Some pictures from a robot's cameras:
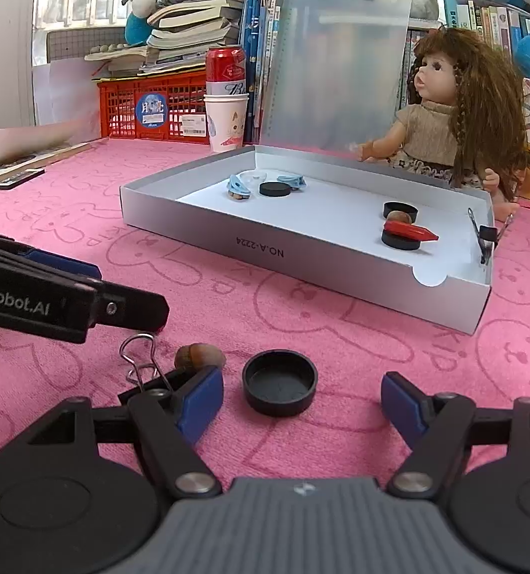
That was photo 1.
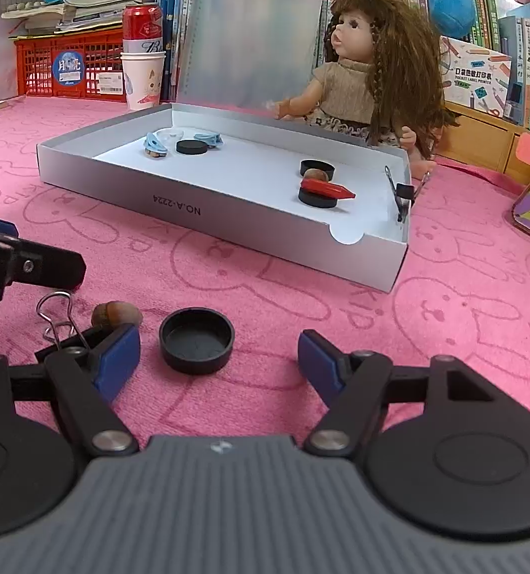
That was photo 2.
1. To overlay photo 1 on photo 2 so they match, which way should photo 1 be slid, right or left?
left
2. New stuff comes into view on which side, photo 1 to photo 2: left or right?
right
